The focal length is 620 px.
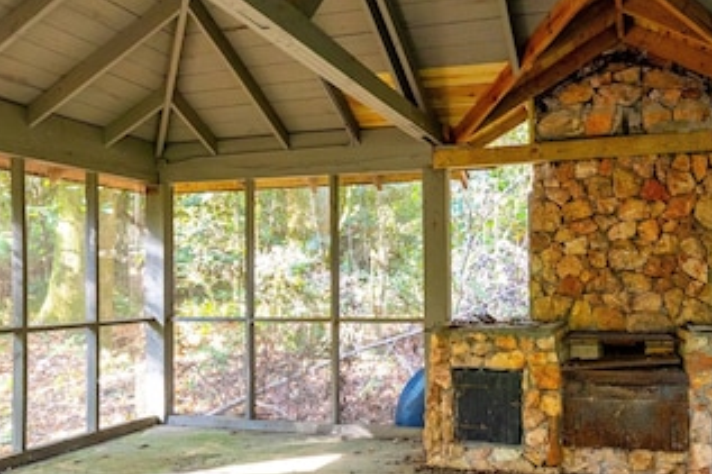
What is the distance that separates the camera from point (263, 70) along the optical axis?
6.06 metres

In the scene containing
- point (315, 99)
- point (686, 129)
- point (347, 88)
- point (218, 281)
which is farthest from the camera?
point (218, 281)

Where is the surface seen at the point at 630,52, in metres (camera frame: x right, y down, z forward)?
(2.49, -1.64, 5.52)

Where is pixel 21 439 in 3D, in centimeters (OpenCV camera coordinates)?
(-291, 181, 558)

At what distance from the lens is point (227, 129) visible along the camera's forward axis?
6949 mm

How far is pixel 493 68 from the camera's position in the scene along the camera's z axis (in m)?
5.48

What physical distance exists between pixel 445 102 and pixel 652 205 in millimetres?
2137

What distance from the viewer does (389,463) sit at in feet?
17.0

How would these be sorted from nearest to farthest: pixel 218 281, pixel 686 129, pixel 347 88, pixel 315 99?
pixel 347 88 < pixel 686 129 < pixel 315 99 < pixel 218 281

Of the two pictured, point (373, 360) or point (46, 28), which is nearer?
point (46, 28)

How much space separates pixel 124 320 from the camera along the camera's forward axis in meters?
6.85

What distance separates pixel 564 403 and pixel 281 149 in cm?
393

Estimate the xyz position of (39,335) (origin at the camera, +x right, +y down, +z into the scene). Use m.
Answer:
(-3.11, 1.02, 6.39)

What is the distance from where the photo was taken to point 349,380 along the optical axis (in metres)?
7.31

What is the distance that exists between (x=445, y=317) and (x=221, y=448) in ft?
8.20

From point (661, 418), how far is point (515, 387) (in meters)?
1.16

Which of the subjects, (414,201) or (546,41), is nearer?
(546,41)

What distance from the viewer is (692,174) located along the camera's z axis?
5164 millimetres

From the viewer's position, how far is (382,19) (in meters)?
4.91

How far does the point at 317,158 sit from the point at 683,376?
4.09 metres

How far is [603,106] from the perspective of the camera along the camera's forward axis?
5535 millimetres

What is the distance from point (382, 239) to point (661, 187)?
335 cm
